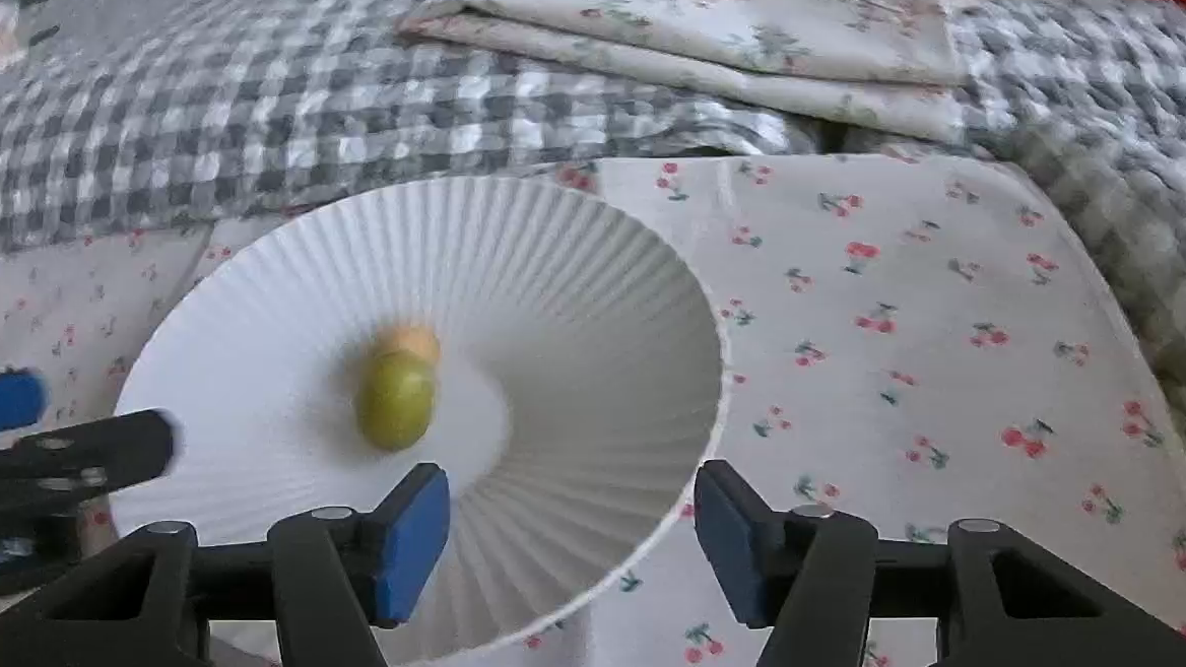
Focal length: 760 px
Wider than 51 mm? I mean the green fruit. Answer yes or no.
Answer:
no
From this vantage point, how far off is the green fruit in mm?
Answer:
250
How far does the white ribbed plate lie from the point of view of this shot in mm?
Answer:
259
